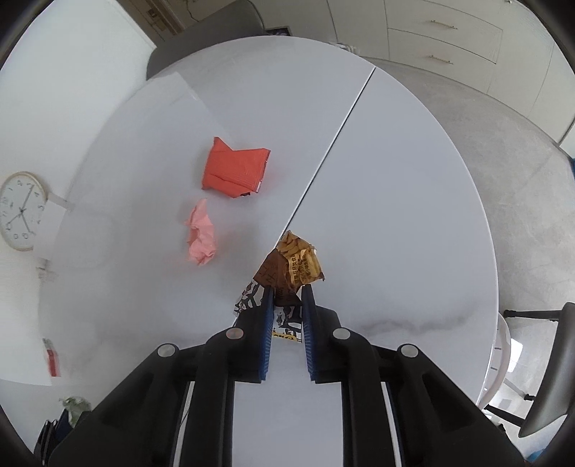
Measured from the camera, the farther of point (x=421, y=318) and point (x=183, y=263) is point (x=183, y=263).
The camera is separated from point (x=397, y=283) by 14.0 centimetres.
Measured from the camera, point (x=326, y=242) is 16.5 centimetres away.
